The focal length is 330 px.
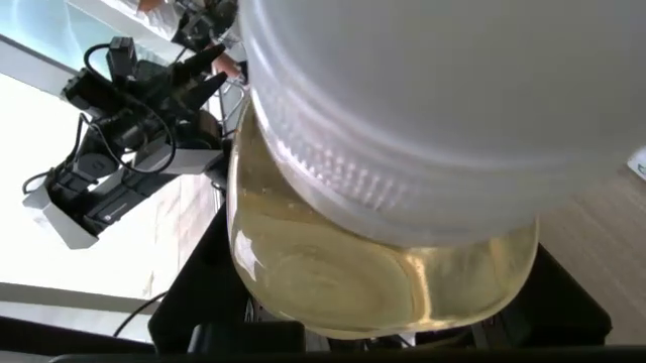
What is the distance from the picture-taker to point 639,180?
356 mm

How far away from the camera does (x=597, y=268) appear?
0.35 metres

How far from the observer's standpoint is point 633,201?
1.161 ft

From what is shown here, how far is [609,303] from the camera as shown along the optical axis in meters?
0.34

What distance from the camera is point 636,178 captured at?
1.177ft

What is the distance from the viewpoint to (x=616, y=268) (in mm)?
344

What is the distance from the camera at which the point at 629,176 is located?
1.191ft

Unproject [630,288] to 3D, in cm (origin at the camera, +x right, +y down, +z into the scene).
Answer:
(31.1, 11.1, 33.1)

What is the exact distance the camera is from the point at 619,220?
357mm

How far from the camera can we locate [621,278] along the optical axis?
1.107ft
